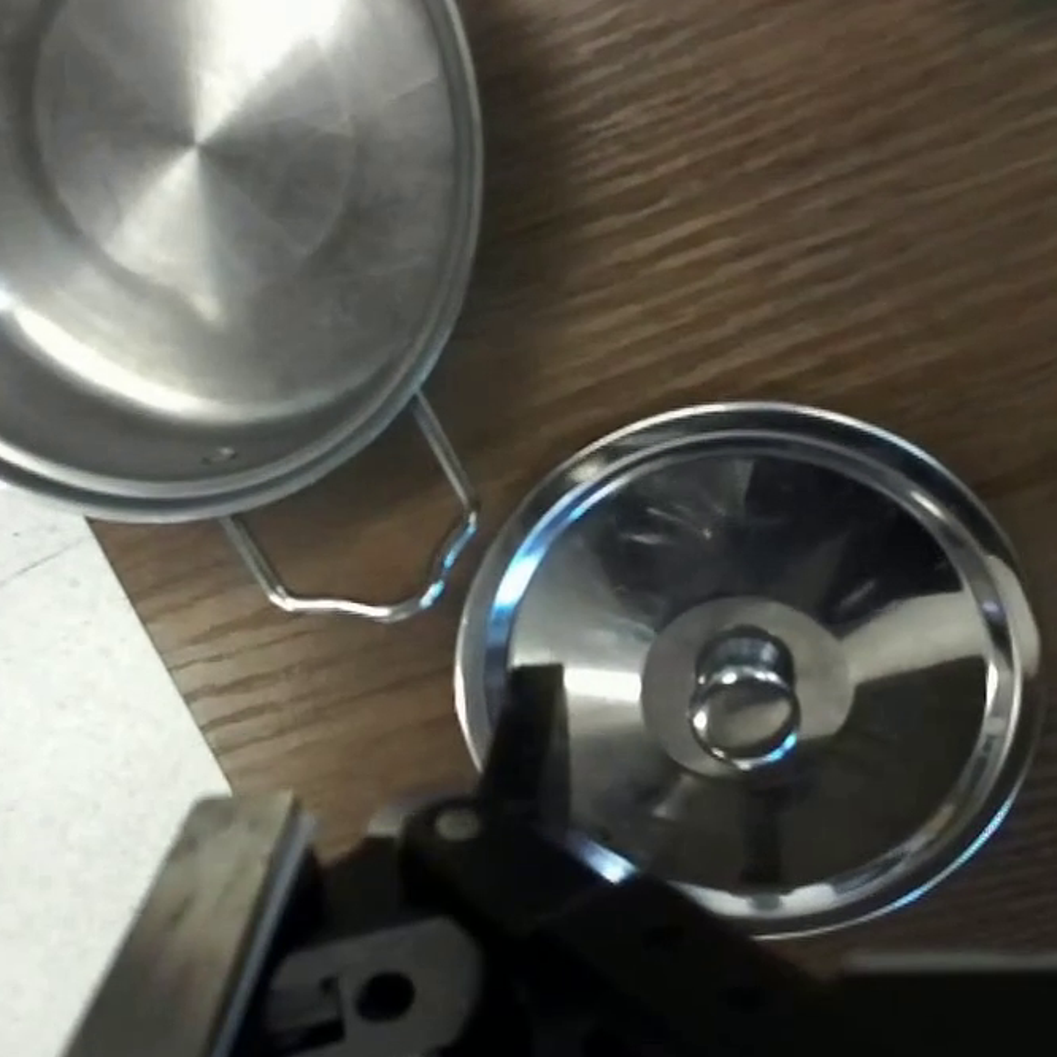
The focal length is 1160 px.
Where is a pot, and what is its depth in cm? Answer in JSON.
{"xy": [110, 208], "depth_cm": 17.8}
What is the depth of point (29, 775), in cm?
101.3
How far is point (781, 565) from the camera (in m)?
0.188
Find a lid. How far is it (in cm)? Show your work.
Position in the image: (751, 565)
Endpoints: (492, 547), (1024, 767)
Size in pixels = √((1024 - 492)² + (767 - 547)²) = 576 px
True size ≈ 9.6 cm
Distance from the camera = focal length · true size / size in pixels = 1160 · 9.6 / 576 = 19.3 cm
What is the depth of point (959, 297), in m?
0.174
